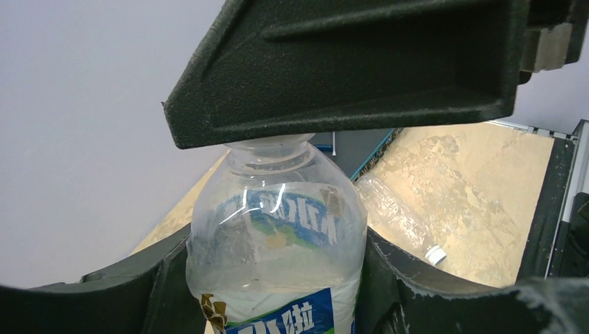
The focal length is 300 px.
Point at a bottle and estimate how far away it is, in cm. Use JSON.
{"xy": [276, 241], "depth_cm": 9.3}
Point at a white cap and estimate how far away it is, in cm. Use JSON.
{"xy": [436, 254], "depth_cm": 50.4}
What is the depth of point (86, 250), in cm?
61.5
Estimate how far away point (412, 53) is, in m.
0.069
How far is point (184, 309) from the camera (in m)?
0.097
